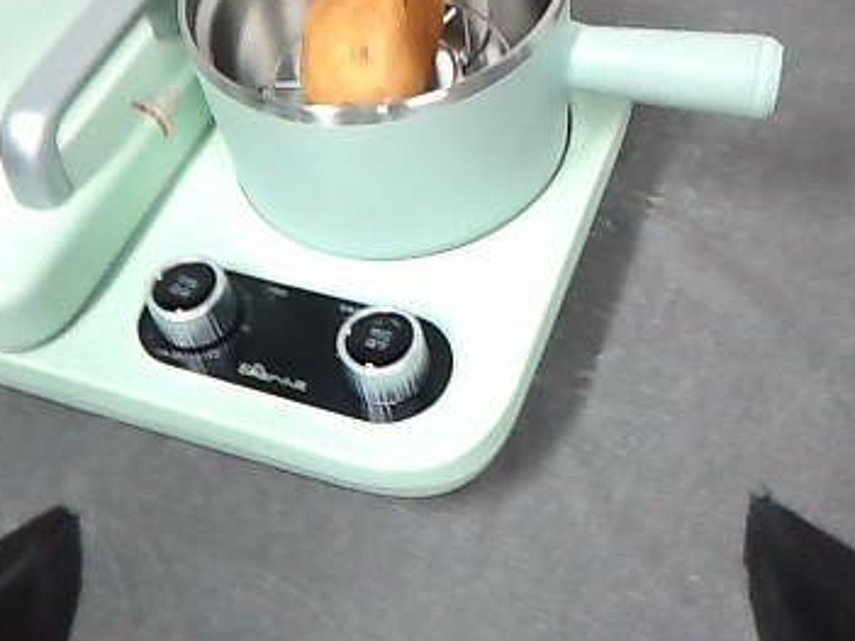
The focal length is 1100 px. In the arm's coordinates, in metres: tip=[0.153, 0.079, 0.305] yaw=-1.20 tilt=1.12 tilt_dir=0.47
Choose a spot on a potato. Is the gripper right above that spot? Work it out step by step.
Potato: at (371, 18)
Spot straight below the gripper: below the image
Offset right in the image ≈ -0.043 m
Offset up in the image ≈ 0.297 m
Image right, in the arm's axes = (cos(yaw), sin(yaw)) = (cos(-1.20), sin(-1.20)) = (0.362, -0.932)
Image up, in the arm's axes = (-sin(yaw), cos(yaw)) = (0.932, 0.362)
Move = offset right × image right + offset up × image up = -0.043 × (0.362, -0.932) + 0.297 × (0.932, 0.362) = (0.261, 0.148) m
New position = tip + move = (0.153, 0.079) + (0.261, 0.148) = (0.414, 0.227) m
Distance to move = √(0.261² + 0.148²) = 0.300 m
Lined up (within 0.02 m)? 0.300 ≥ 0.02, so no
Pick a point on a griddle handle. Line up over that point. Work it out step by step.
Griddle handle: at (76, 84)
Spot straight below the gripper: below the image
Offset right in the image ≈ -0.167 m
Offset up in the image ≈ 0.296 m
Image right, in the arm's axes = (cos(yaw), sin(yaw)) = (cos(-1.20), sin(-1.20)) = (0.362, -0.932)
Image up, in the arm's axes = (-sin(yaw), cos(yaw)) = (0.932, 0.362)
Move = offset right × image right + offset up × image up = -0.167 × (0.362, -0.932) + 0.296 × (0.932, 0.362) = (0.215, 0.263) m
New position = tip + move = (0.153, 0.079) + (0.215, 0.263) = (0.368, 0.342) m
Distance to move = √(0.215² + 0.263²) = 0.340 m
Already lined up (within 0.02 m)? 0.340 ≥ 0.02, so no
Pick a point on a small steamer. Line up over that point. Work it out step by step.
Small steamer: at (398, 186)
Spot straight below the gripper: below the image
Offset right in the image ≈ -0.040 m
Offset up in the image ≈ 0.245 m
Image right, in the arm's axes = (cos(yaw), sin(yaw)) = (cos(-1.20), sin(-1.20)) = (0.362, -0.932)
Image up, in the arm's axes = (-sin(yaw), cos(yaw)) = (0.932, 0.362)
Move = offset right × image right + offset up × image up = -0.040 × (0.362, -0.932) + 0.245 × (0.932, 0.362) = (0.214, 0.126) m
New position = tip + move = (0.153, 0.079) + (0.214, 0.126) = (0.367, 0.205) m
Distance to move = √(0.214² + 0.126²) = 0.248 m
Already lined up (within 0.02 m)? 0.248 ≥ 0.02, so no
